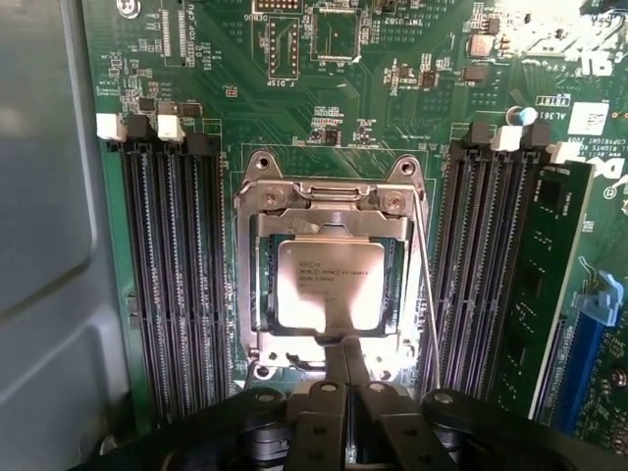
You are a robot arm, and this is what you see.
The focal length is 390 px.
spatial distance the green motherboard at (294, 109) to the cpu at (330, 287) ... 7.0 centimetres
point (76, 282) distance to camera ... 14.1 centimetres
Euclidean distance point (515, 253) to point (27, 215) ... 17.3 centimetres
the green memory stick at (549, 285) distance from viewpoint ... 13.5 centimetres
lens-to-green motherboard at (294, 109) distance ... 14.4 centimetres
